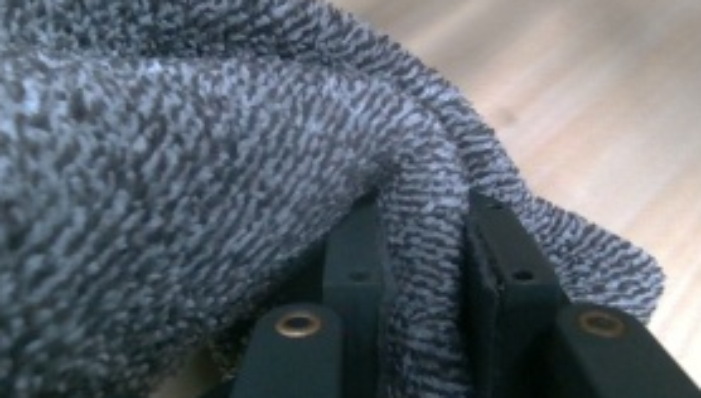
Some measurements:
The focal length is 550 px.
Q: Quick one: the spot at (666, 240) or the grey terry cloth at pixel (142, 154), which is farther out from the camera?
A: The spot at (666, 240), it's more distant.
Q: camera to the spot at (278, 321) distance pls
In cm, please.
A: Maybe 7.0 cm.
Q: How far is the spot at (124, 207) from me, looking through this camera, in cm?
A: Depth: 7.4 cm.
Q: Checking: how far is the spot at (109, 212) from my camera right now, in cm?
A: Close to 7.3 cm.
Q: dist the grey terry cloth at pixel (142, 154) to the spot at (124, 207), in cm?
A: About 0.8 cm, straight-line.
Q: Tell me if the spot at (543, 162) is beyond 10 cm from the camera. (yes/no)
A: yes
